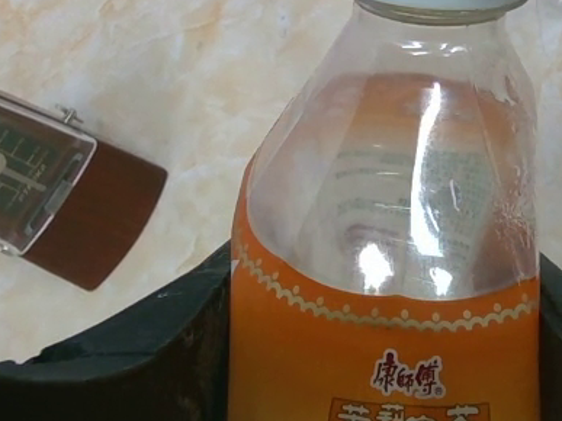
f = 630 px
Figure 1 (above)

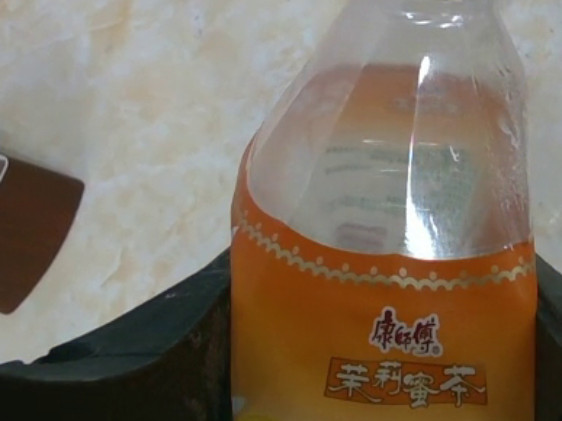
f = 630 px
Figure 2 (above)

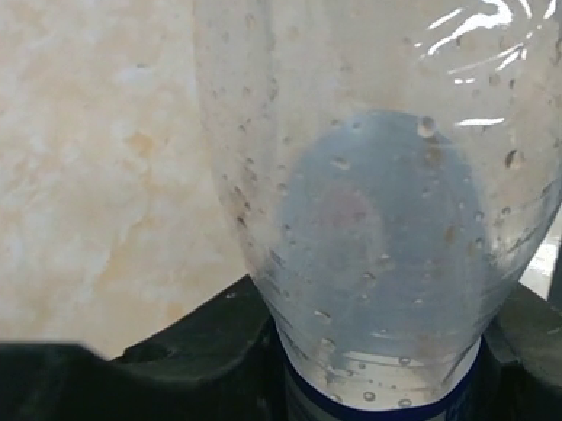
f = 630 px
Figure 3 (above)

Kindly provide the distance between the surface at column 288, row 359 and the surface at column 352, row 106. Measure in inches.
Around 1.5 inches
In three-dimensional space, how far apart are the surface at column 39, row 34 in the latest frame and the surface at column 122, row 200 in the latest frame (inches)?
Around 5.5 inches
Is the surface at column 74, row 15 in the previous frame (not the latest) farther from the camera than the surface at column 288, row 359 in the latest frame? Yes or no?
Yes
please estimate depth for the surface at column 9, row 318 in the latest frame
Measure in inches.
Around 15.9 inches
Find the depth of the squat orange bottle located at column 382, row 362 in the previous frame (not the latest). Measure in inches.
Around 3.6 inches
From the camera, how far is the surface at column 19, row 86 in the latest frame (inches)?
Around 17.6 inches
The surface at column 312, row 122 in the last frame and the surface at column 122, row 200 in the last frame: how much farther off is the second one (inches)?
Around 13.3 inches
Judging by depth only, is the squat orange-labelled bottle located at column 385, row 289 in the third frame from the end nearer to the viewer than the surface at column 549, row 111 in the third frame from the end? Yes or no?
Yes
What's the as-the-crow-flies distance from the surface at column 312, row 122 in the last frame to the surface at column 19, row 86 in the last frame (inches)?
Around 16.3 inches
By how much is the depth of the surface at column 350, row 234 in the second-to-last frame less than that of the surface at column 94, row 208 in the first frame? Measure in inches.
12.3 inches
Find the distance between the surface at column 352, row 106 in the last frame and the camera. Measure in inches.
Around 3.1 inches
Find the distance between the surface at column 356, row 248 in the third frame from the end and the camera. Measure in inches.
Around 3.6 inches
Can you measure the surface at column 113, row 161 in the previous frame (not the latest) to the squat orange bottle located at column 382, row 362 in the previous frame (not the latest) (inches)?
Around 14.5 inches
